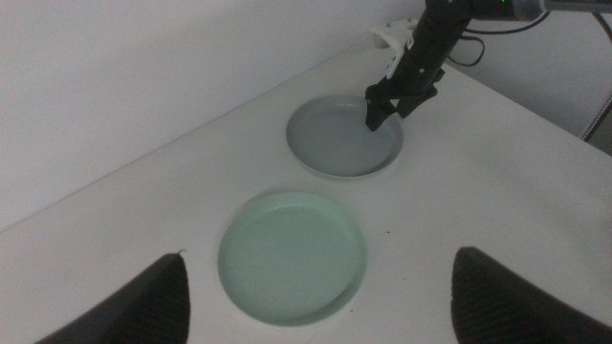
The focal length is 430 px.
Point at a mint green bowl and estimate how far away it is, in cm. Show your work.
Pixel: (292, 263)
Edge pixels: (218, 259), (365, 259)
Apparent size = 365 - 218 = 147 px
True size ≈ 18.8 cm
Depth = focal length * true size / apparent size = 430 * 18.8 / 147 = 55.0 cm
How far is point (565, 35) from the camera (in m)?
0.77
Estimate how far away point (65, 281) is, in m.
0.55
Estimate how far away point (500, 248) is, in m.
0.57
